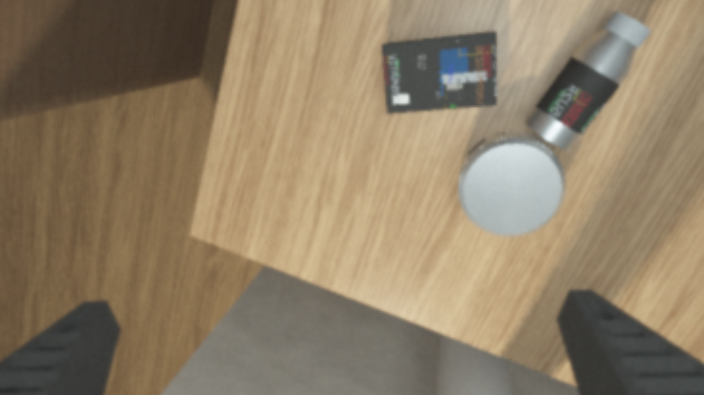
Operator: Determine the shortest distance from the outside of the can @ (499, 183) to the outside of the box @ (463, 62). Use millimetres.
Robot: 26
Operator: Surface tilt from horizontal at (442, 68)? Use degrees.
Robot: 0
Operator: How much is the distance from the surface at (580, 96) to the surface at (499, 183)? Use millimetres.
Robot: 87
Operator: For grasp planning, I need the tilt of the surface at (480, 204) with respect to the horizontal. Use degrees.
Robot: 0
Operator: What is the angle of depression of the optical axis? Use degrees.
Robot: 69
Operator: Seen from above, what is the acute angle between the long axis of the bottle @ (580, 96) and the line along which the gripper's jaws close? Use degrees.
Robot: 60
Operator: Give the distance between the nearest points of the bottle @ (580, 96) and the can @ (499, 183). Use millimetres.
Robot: 6
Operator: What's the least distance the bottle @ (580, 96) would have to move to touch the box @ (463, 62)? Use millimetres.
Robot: 26
